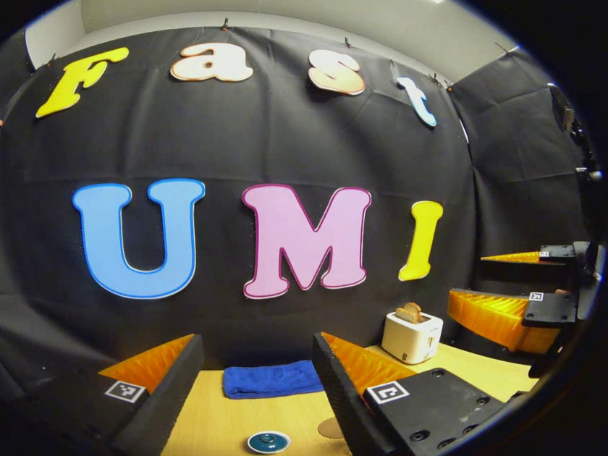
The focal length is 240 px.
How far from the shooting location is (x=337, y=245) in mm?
597

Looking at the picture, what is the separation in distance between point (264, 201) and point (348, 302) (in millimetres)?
409

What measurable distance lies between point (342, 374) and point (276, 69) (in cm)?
78.9

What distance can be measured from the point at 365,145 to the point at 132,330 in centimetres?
88.9

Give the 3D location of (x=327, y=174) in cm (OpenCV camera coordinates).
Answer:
(6.5, -15.5, 58.0)

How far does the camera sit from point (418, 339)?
549 mm

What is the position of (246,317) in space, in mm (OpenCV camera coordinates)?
(-139, 264, 538)

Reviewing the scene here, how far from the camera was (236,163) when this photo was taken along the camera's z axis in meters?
0.494

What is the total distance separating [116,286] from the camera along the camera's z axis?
0.373m

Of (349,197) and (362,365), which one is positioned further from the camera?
(349,197)

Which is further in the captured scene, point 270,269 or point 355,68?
point 355,68

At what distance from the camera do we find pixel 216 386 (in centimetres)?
48.9

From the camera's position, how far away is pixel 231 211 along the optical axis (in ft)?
1.621

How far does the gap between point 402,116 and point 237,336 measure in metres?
0.948

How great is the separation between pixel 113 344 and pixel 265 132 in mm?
820

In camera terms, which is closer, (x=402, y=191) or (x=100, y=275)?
(x=100, y=275)

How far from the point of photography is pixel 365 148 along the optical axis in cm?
62.0

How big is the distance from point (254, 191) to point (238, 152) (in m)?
0.116

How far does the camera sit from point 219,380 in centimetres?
52.2

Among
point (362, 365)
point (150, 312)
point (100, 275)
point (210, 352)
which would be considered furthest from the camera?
point (210, 352)

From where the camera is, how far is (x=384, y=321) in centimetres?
71.5

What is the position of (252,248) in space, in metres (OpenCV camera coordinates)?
(-0.119, 0.055, 0.525)

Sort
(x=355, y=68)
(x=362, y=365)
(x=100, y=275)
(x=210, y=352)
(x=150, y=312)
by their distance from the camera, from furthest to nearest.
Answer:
(x=355, y=68) → (x=210, y=352) → (x=150, y=312) → (x=100, y=275) → (x=362, y=365)
